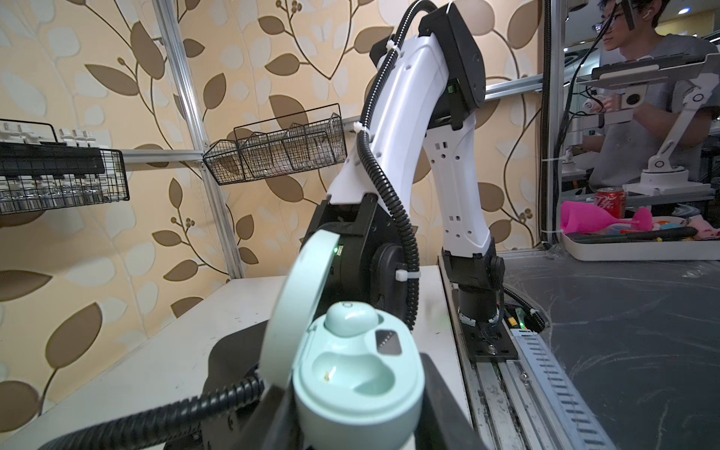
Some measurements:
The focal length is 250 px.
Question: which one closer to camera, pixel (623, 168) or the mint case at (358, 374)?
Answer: The mint case at (358, 374).

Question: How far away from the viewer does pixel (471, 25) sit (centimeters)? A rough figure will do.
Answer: About 63 centimeters.

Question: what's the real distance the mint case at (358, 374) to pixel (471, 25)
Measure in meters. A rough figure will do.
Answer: About 0.80 meters.

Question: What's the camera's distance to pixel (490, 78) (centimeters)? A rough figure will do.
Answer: About 65 centimeters.

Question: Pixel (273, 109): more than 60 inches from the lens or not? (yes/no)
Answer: No.

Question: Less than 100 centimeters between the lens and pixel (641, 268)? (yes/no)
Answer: Yes.

